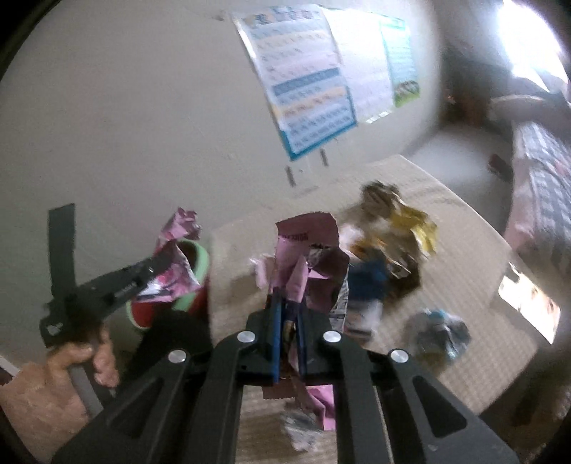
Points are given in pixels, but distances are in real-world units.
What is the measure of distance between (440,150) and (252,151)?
1423 mm

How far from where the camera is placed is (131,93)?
36.3 centimetres

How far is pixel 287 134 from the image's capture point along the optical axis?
2.332ft

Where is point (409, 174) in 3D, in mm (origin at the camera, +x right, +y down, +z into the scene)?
(294, -162, 447)

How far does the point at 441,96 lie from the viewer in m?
1.262

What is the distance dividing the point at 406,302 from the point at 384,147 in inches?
42.37

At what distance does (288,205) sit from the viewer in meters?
0.495

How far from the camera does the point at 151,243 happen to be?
60.3 cm

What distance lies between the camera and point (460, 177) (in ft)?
3.278

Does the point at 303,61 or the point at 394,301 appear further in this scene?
the point at 303,61

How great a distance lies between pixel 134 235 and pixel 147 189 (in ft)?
0.490

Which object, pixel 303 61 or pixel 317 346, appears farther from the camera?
pixel 303 61

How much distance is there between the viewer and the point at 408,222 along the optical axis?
0.313 m

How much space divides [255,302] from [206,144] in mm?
481

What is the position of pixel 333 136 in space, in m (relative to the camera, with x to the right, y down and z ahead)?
(0.199, -0.441, 0.827)

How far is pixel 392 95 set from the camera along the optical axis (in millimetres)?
911

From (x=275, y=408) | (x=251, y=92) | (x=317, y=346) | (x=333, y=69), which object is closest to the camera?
(x=317, y=346)
